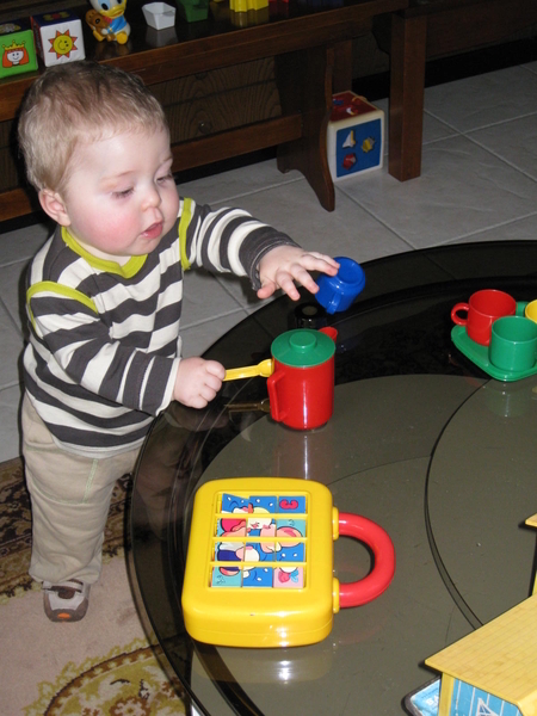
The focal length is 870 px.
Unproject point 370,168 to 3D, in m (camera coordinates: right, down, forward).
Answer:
(0.27, -0.50, 2.27)

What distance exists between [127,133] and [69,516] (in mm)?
533

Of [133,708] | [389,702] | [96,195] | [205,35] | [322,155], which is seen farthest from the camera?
[322,155]

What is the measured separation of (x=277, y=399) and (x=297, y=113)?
1298 mm

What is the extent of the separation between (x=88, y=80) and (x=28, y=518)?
74 centimetres

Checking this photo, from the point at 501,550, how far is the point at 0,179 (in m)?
1.59

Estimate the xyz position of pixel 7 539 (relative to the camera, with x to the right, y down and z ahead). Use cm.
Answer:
(-41, 29, 136)

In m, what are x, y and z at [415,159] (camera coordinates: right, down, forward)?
(0.38, -0.51, 2.21)

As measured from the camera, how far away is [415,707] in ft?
2.38

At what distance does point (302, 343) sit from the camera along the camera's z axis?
3.14ft

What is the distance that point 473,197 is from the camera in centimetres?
215

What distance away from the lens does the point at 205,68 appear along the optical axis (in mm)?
1796

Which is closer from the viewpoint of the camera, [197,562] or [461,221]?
[197,562]

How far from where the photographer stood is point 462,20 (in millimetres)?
2174

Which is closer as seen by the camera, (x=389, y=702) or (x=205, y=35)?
(x=389, y=702)

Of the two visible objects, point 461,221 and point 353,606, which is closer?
point 353,606

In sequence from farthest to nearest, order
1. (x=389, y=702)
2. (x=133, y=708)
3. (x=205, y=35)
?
(x=205, y=35), (x=133, y=708), (x=389, y=702)

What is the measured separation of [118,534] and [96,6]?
106 centimetres

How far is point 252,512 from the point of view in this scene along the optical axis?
83 centimetres

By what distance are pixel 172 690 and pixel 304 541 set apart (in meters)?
0.46

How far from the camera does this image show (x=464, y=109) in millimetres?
2521

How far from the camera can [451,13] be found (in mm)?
2146

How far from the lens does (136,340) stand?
109cm
